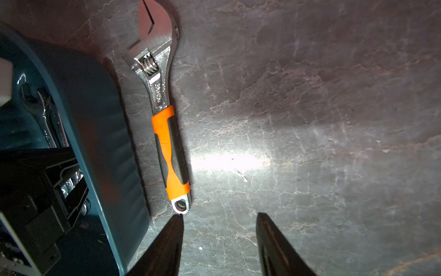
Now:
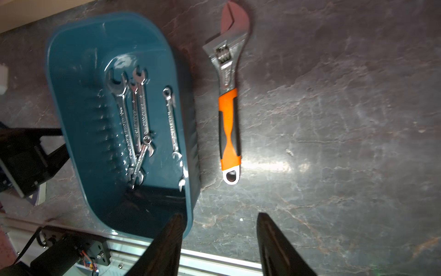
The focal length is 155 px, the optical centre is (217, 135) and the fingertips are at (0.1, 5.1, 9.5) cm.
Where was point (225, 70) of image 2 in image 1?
[154, 84]
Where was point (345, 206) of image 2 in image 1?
[308, 233]
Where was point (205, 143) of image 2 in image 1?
[149, 168]
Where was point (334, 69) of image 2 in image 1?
[283, 80]
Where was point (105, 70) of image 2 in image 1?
[17, 87]
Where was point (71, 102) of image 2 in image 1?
out of view
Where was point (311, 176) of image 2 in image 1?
[269, 201]
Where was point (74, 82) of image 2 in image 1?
out of view
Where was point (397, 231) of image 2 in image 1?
[364, 257]
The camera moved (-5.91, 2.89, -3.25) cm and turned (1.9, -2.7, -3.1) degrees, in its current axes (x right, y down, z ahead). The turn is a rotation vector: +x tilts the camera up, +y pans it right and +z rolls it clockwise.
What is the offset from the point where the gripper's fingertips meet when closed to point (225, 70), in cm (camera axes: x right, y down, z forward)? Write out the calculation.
Match in image 1: (154, 84)
Lens distortion: small
Corrected for the turn = (154, 84) rotated by (-1.9, 2.7, 3.1) degrees = (166, 87)
Shift in x = 166 - 225 = -59 px
Pixels from centre = 166 - 217 = -51 px
Depth = (focal length · move right - pixels from centre · move ahead) / shift = (155 · (-5.91) - (-51) · (-3.25)) / (-59) = (-916.05 - 165.75) / (-59) = -1081.8 / (-59) = 18.3 cm
Right of the camera ≈ 0.9 cm
Down from the camera ≈ -7.2 cm
Offset = (right, down, depth) - fingertips = (0.9, -7.2, 18.3) - (0.1, 5.1, 9.5) = (0.8, -12.3, 8.8) cm
Would the fingertips close on that exact spot? no
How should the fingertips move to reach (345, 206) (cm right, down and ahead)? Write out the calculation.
Match in image 1: (308, 233)
Lens distortion: small
Corrected for the turn = (308, 233) rotated by (-1.9, 2.7, 3.1) degrees = (314, 249)
Shift in y = 249 - 206 = 43 px
Pixels from centre = 249 - 135 = 114 px
Depth = (focal length · move down - pixels from centre · move ahead) / shift = (155 · 2.89 - 114 · (-3.25)) / 43 = (447.95 - (-370.5)) / 43 = 818.45 / 43 = 19.0 cm
Right of the camera ≈ 15.7 cm
Down from the camera ≈ 8.1 cm
Offset = (right, down, depth) - fingertips = (15.7, 8.1, 19.0) - (0.1, 5.1, 9.5) = (15.6, 3.0, 9.5) cm
Would the fingertips close on that exact spot? no
